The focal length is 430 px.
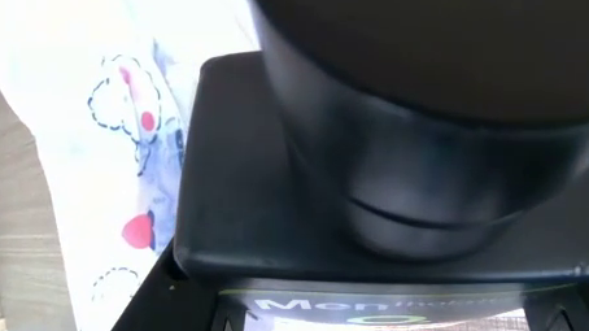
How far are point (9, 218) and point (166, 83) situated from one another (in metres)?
0.33

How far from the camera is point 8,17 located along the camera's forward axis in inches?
10.22

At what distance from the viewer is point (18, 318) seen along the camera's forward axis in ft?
1.80

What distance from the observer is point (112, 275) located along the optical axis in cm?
30.8

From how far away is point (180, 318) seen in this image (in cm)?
7.8

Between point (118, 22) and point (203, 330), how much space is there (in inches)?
10.60

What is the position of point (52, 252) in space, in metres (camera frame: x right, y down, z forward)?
(-0.248, 0.090, 0.460)

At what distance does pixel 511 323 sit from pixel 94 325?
25.4 centimetres

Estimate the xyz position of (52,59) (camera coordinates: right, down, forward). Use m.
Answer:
(-0.157, -0.070, 0.293)

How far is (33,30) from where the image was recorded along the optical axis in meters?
0.27

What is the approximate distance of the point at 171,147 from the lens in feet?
1.03

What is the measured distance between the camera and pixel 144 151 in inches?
13.09

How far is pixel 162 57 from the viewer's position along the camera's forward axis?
300mm

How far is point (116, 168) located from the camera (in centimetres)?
33.3

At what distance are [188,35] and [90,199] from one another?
140 millimetres

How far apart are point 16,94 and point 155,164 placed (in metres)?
0.10

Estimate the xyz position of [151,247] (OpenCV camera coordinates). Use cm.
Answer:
(-10.8, 6.2, 33.2)

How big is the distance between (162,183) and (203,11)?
0.13 meters
